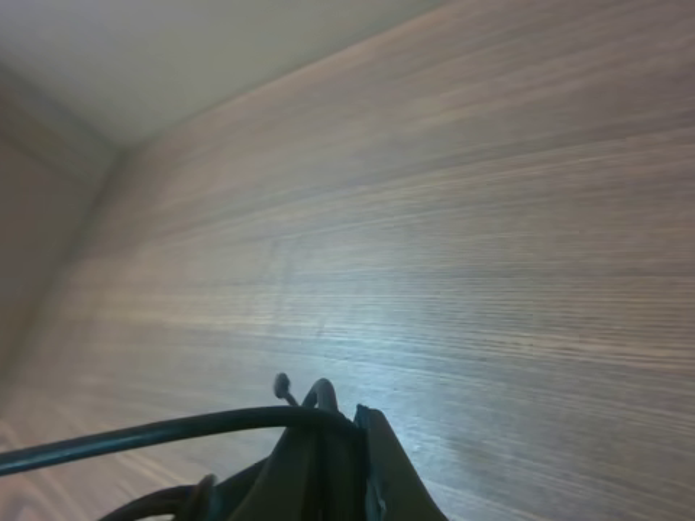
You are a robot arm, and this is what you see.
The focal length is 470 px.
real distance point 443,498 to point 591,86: 30cm.
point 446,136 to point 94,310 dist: 56cm.
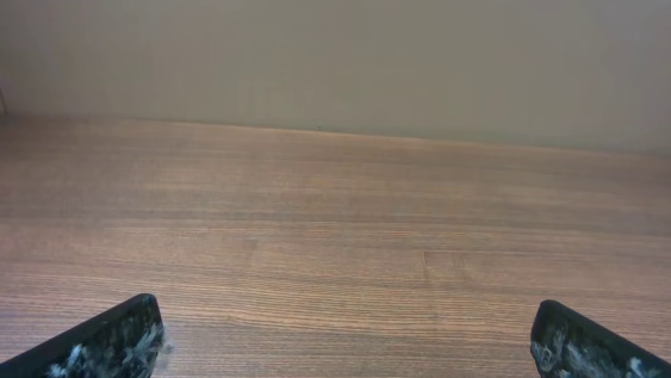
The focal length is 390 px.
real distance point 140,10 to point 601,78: 69cm.
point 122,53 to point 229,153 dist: 23cm.
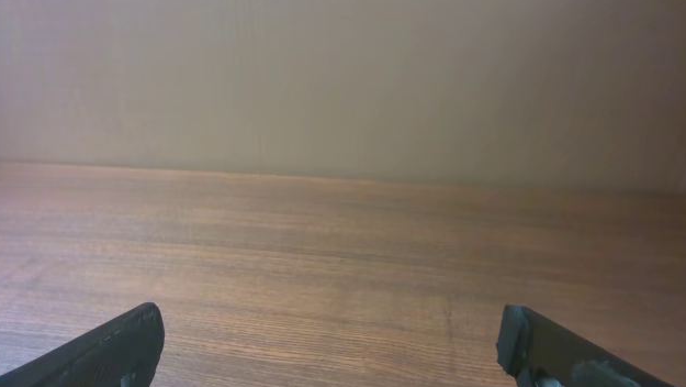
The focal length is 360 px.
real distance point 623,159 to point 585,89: 15cm.
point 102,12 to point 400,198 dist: 57cm.
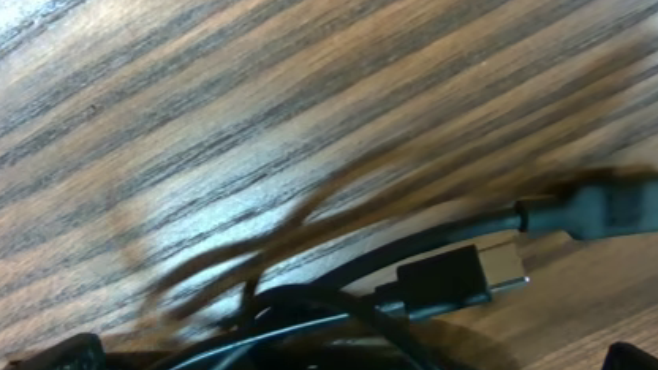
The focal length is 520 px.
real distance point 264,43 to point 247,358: 7cm.
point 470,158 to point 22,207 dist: 9cm.
